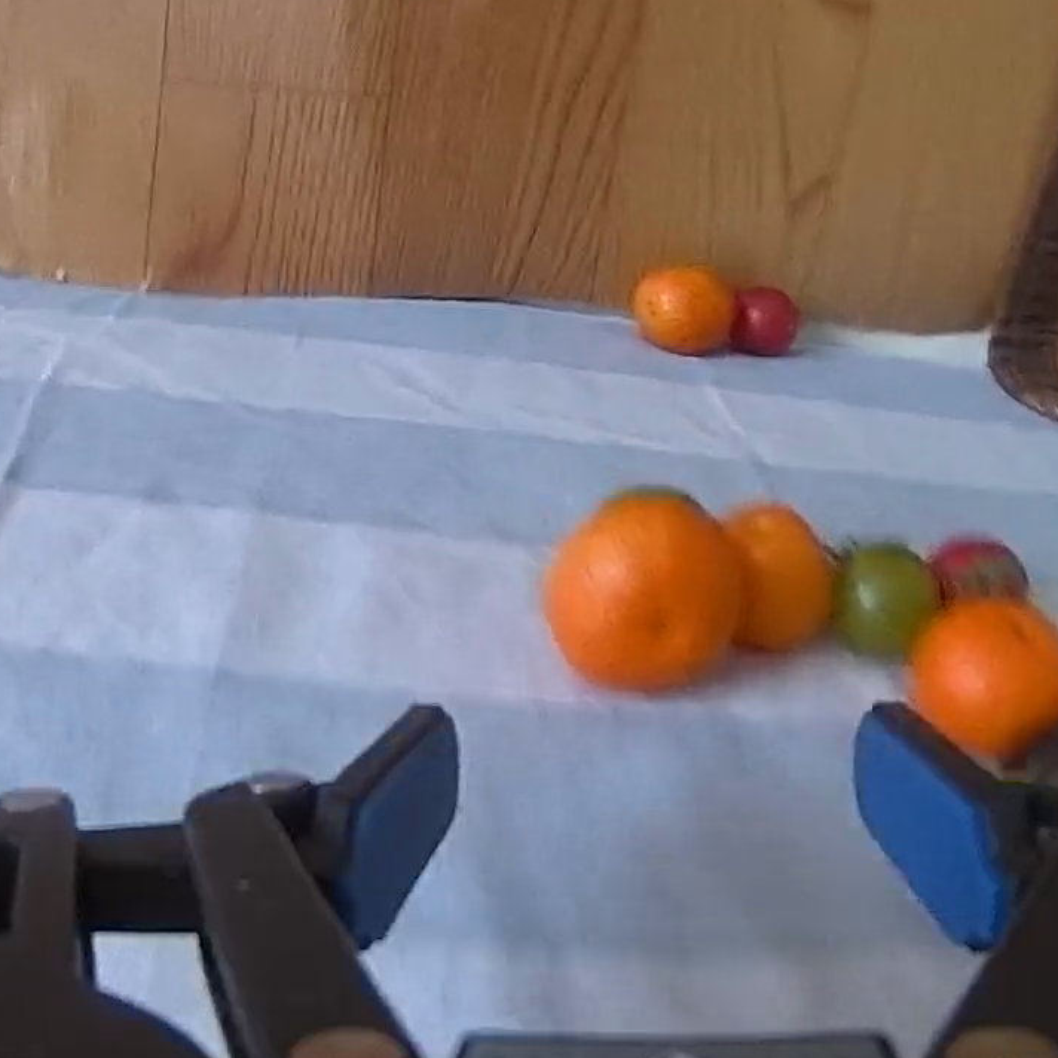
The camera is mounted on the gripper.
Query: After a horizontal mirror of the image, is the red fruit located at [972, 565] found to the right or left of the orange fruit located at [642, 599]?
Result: left
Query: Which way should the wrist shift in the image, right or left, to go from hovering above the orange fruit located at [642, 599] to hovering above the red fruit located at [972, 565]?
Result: right
